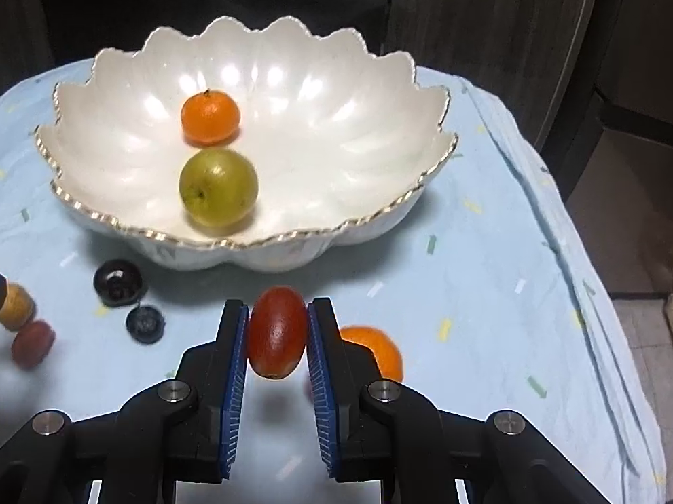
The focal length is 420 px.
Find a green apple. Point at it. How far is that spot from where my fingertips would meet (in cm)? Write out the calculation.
Where the fingertips would meet: at (280, 313), depth: about 12.9 cm
Green apple: at (219, 185), depth: about 23.4 cm
Forward = object depth - fingertip depth = 23.4 - 12.9 = 10.5 cm
Right of the fingertips: about -3.3 cm
Down from the fingertips: about -4.4 cm
Distance = sqrt(forward^2 + right^2 + down^2) = sqrt(10.5^2 + (-3.3)^2 + (-4.4)^2) = 11.9 cm
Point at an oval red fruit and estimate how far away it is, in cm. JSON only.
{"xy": [276, 325], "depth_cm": 11.1}
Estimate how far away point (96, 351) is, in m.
0.199
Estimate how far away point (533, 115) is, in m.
0.619
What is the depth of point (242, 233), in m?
0.256
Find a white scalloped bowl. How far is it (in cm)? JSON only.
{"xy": [343, 142], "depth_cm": 32.8}
